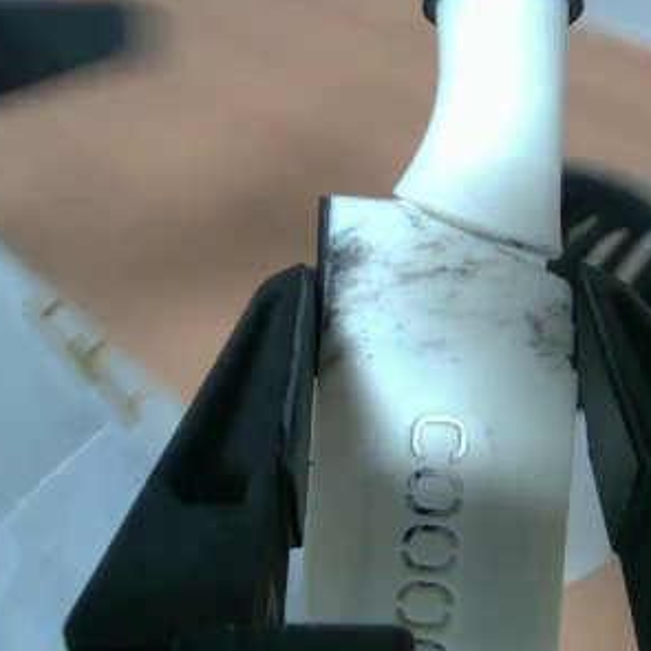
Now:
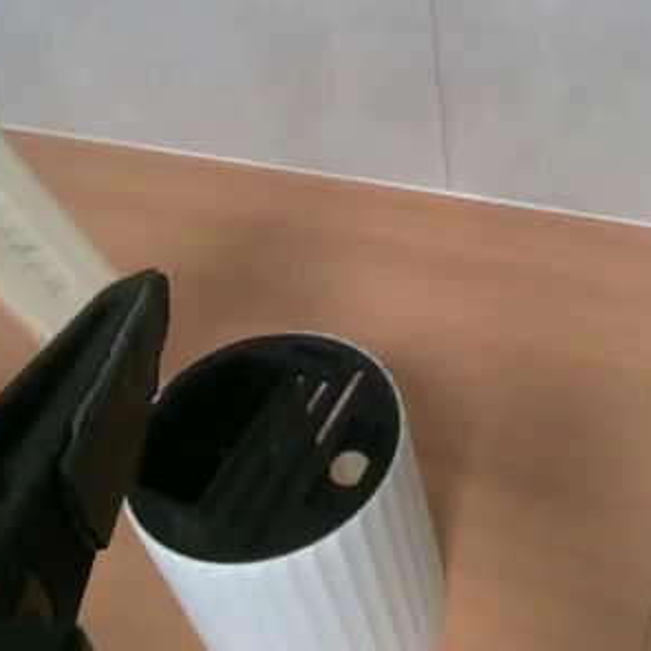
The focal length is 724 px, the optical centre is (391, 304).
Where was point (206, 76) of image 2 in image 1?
out of view
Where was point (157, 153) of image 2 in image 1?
out of view
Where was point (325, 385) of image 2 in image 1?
[625, 231]
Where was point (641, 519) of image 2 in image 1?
out of view
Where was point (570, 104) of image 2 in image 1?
out of view
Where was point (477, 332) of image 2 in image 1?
out of view
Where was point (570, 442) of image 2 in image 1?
out of view
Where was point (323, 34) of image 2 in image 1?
out of view
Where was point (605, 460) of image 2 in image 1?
out of view
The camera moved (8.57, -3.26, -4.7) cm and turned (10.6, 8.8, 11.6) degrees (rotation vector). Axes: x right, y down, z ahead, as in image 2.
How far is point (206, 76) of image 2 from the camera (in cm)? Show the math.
In image 1: out of view, so can't triangulate
Depth by eye ≈ 83.9 cm
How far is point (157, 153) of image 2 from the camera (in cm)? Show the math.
In image 1: out of view, so can't triangulate
Depth by eye ≈ 97.6 cm
